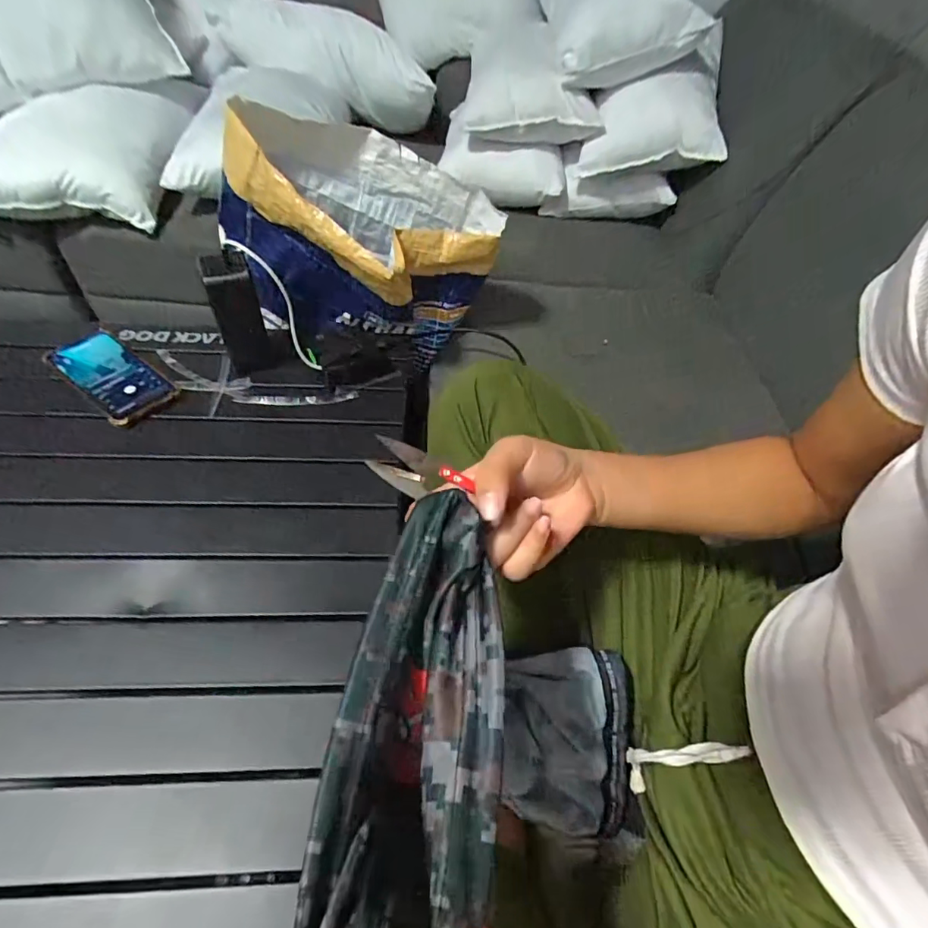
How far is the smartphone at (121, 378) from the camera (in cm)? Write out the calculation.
Edge pixels: (47, 356), (178, 393)
Physical span across the line of sight ≈ 16.0 cm
Apparent span = √((178 − 47)² + (393 − 356)²) = 136 px
Focal length ≈ 500 px
Depth = focal length × physical span / apparent span = 500 × 16.0 / 136 = 58.8 cm
